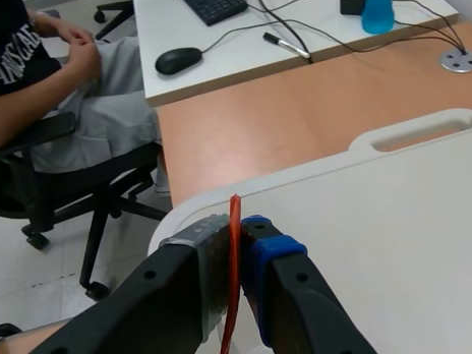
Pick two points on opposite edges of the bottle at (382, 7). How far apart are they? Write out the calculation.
Physical size ≈ 5.4 cm
Edge pixels: (365, 7), (392, 7)
Size in the image = 392 - 365 = 27 px
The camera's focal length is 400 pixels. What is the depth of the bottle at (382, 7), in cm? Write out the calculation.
Distance = focal length * physical size / size in the image = 400 * 5.4 / 27 = 80.0 cm
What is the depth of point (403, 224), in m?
0.323
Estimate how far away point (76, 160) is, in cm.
102.8
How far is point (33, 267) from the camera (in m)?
1.482
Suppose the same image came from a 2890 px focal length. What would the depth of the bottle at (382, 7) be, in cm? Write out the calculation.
Distance = focal length * physical size / size in the image = 2890 * 5.4 / 27 = 578.0 cm
